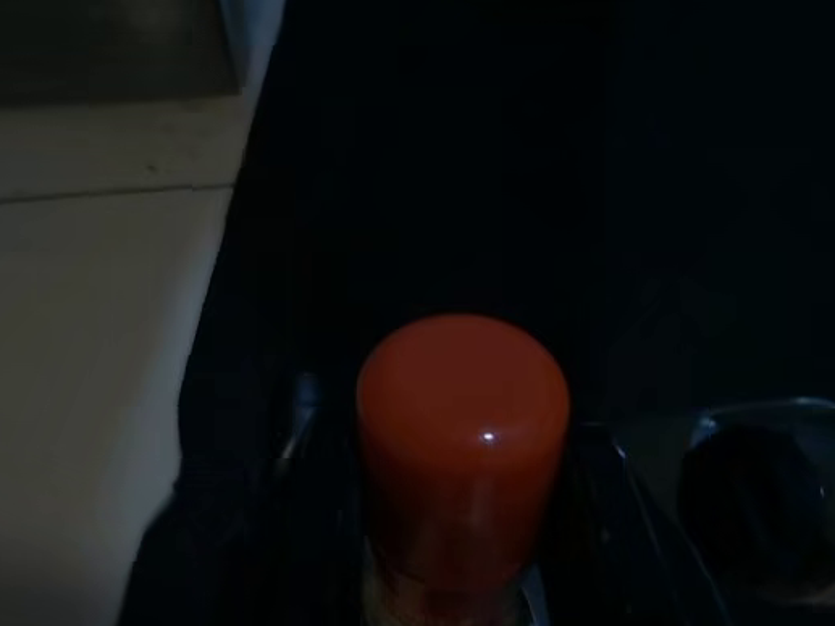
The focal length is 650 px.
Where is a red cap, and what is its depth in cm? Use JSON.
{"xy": [461, 397], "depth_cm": 7.1}
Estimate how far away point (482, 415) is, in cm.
7.0
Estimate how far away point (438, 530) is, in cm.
7.4
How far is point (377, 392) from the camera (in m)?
0.07
